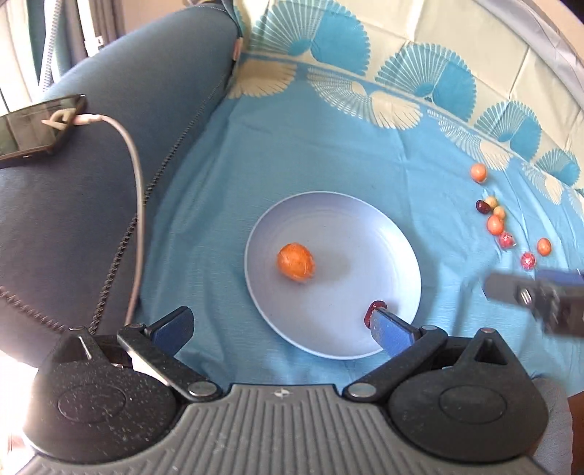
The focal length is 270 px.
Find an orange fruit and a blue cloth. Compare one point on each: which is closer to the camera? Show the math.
Orange fruit: at (296, 262), depth ≈ 27.0 cm
Blue cloth: at (292, 146), depth ≈ 40.1 cm
Compare the depths: 27.0 < 40.1
Closer: orange fruit
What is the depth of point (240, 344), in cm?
24.0
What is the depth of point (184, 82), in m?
0.307
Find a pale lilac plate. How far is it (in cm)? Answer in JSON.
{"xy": [330, 219], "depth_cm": 32.6}
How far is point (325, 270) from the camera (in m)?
0.295
